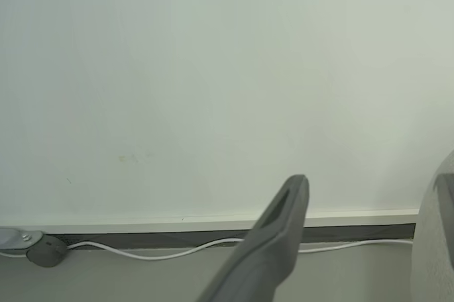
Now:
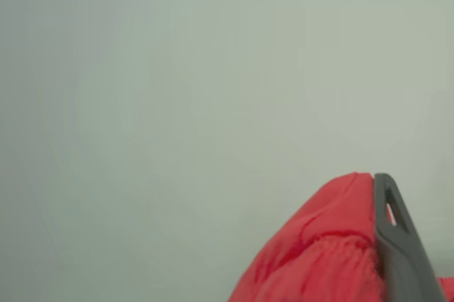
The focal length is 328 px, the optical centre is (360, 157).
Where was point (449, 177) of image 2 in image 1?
out of view
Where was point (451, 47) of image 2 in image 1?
out of view
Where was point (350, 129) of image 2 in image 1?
out of view
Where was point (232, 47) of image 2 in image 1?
out of view
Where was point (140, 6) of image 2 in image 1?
out of view
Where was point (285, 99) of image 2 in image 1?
out of view
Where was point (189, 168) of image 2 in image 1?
out of view
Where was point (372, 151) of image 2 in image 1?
out of view
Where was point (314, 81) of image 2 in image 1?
out of view
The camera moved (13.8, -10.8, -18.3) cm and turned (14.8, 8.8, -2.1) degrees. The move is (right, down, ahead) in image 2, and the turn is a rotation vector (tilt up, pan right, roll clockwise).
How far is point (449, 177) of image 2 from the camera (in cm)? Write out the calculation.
Same point in image 1: out of view, so can't triangulate
Estimated depth ≈ 62.3 cm
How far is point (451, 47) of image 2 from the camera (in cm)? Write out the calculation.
Same point in image 1: out of view, so can't triangulate
Estimated depth ≈ 53.7 cm
